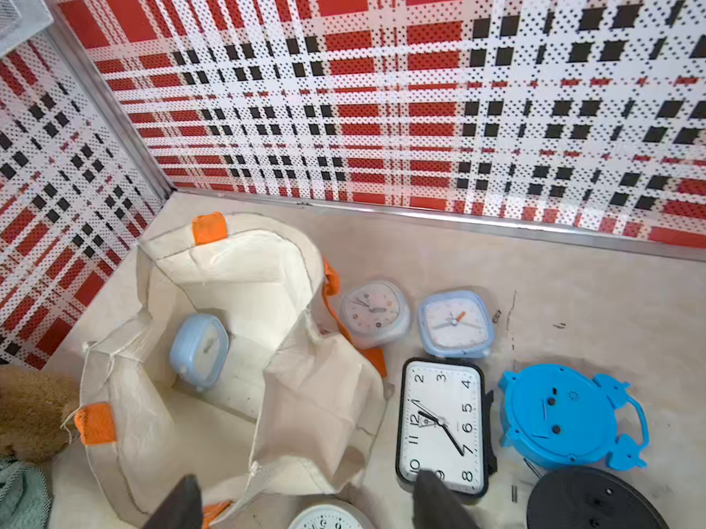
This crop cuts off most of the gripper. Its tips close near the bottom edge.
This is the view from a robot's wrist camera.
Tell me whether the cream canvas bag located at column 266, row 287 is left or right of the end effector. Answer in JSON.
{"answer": "left"}

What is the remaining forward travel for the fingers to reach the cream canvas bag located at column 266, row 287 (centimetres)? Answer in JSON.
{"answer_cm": 40.5}

